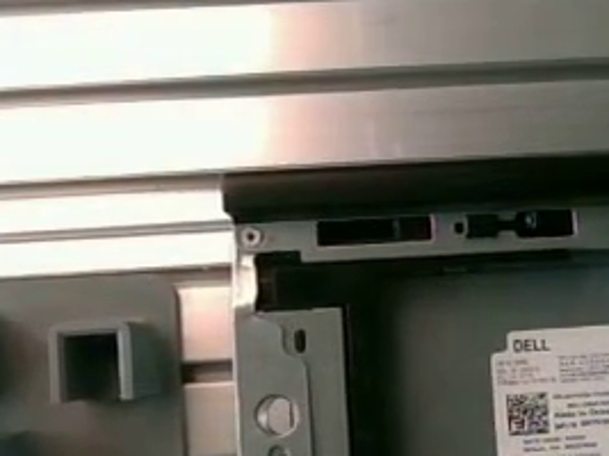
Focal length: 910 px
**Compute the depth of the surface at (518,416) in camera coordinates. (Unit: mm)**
214 millimeters.

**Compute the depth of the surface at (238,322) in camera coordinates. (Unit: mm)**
208 millimeters.

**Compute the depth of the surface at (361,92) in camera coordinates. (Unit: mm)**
388 millimeters.

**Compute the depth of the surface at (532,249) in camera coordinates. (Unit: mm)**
210 millimeters.

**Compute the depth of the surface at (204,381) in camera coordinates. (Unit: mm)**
378 millimeters.

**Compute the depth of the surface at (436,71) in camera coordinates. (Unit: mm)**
387 millimeters.

